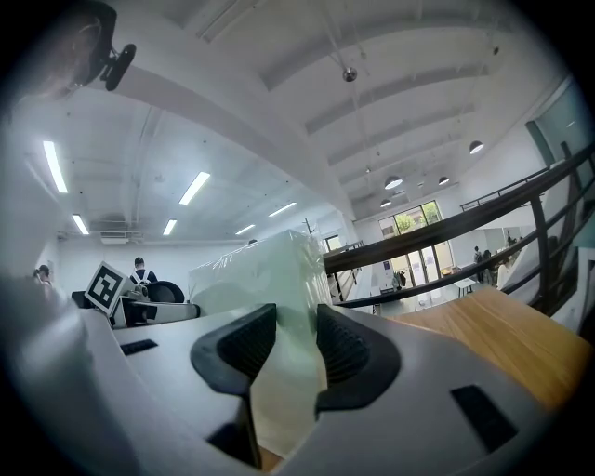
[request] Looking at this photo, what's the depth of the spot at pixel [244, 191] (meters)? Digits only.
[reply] 4.63
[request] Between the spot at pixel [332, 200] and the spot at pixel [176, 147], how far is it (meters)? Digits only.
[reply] 3.89
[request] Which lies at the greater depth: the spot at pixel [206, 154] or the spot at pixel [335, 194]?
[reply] spot at pixel [335, 194]
